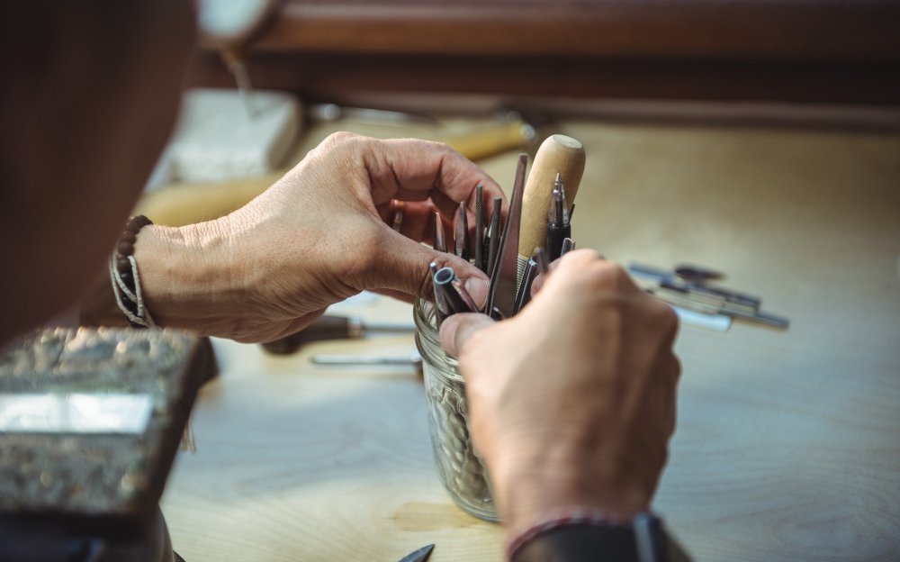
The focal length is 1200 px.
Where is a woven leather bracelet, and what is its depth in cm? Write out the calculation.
Pixel: (130, 275)
Opposite edges: (129, 219), (132, 325)
Size in pixels = √((132 − 129)² + (325 − 219)²) = 106 px
True size ≈ 6.3 cm
Depth = focal length × true size ÷ size in pixels = 1200 × 6.3 ÷ 106 = 71.3 cm
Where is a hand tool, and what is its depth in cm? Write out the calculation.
Pixel: (509, 251)
Opposite edges: (500, 312), (524, 154)
Size in pixels = √((524 − 500)² + (312 − 154)²) = 160 px
True size ≈ 8.1 cm
Depth = focal length × true size ÷ size in pixels = 1200 × 8.1 ÷ 160 = 60.8 cm
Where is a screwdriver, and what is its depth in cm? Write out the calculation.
Pixel: (333, 331)
Opposite edges: (263, 344), (410, 322)
Size in pixels = √((410 − 263)² + (344 − 322)²) = 149 px
True size ≈ 10.0 cm
Depth = focal length × true size ÷ size in pixels = 1200 × 10.0 ÷ 149 = 80.5 cm
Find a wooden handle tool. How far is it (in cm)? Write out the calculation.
Pixel: (543, 185)
Opposite edges: (519, 261), (569, 137)
Size in pixels = √((569 − 519)² + (261 − 137)²) = 134 px
True size ≈ 7.1 cm
Depth = focal length × true size ÷ size in pixels = 1200 × 7.1 ÷ 134 = 63.6 cm
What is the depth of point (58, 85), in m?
0.473
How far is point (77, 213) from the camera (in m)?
0.503
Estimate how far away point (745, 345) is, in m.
0.805
